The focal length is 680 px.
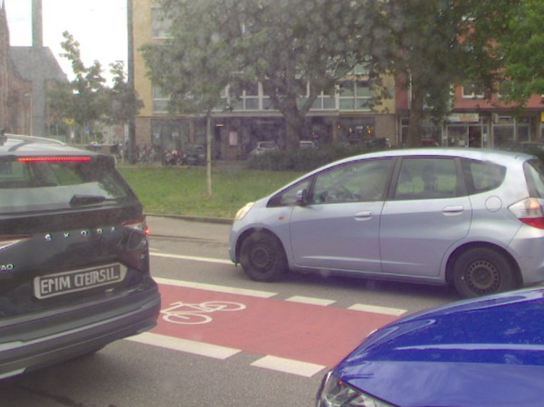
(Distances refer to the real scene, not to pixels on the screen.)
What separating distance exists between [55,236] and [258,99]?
4622cm

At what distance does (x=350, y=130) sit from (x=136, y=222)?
47479 millimetres

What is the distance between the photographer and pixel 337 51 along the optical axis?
26538mm

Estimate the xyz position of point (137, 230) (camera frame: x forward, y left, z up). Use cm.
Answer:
(440, 87, -17)

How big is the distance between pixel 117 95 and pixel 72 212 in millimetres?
34576

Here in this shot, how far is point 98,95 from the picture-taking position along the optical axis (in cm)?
2765

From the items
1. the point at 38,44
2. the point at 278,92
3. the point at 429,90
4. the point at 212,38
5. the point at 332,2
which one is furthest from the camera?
the point at 278,92

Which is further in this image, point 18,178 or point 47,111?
point 47,111

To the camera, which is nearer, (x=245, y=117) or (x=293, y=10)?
(x=293, y=10)

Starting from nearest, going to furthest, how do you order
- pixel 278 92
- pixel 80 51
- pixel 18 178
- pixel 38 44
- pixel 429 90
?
1. pixel 18 178
2. pixel 38 44
3. pixel 80 51
4. pixel 429 90
5. pixel 278 92

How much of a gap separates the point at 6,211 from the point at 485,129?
170ft

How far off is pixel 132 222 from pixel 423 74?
27.7 m

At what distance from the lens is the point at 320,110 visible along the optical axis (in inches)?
1945

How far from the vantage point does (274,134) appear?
52.0 meters

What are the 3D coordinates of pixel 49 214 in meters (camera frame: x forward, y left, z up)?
(3.66, 1.20, -0.05)

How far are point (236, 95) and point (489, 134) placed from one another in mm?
20761

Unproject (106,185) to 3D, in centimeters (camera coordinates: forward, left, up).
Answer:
(434, 106, 11)

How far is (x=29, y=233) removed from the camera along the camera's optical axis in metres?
3.55

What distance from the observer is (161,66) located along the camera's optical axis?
1566 inches

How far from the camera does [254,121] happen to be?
50.8 m

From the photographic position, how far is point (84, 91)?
92.7 ft

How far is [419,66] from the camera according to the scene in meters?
30.6
